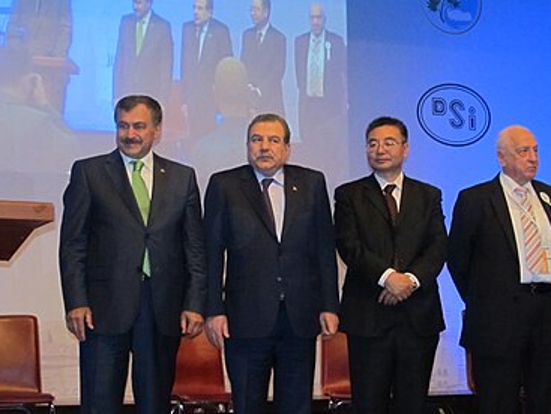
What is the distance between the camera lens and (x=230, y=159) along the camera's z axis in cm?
742

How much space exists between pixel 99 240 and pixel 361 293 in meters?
1.14

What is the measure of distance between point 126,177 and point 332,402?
2.57m

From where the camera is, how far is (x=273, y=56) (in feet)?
25.1

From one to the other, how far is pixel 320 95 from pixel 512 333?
301 centimetres

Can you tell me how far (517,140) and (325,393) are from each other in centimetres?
204

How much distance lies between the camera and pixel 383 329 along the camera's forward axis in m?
4.95

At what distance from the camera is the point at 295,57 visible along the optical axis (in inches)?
303

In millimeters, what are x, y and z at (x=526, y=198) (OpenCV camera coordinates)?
(1119, -37, 5355)

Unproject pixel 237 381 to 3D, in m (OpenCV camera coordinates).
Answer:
(-0.15, 0.69, 4.71)

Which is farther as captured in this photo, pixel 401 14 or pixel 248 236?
pixel 401 14

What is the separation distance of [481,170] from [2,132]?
130 inches

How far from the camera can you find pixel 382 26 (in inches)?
322

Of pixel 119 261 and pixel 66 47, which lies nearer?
pixel 119 261

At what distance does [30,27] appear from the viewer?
704cm

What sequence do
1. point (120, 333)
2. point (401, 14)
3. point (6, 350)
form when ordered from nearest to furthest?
1. point (120, 333)
2. point (6, 350)
3. point (401, 14)

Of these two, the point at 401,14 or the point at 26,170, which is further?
the point at 401,14

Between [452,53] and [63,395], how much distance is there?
3553mm

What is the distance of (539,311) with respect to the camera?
17.0 ft

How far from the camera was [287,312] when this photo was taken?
4702 mm

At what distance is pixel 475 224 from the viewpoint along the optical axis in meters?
5.30

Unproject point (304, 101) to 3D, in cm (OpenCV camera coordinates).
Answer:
(18, -68, 771)

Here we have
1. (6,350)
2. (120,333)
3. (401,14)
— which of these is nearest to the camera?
(120,333)
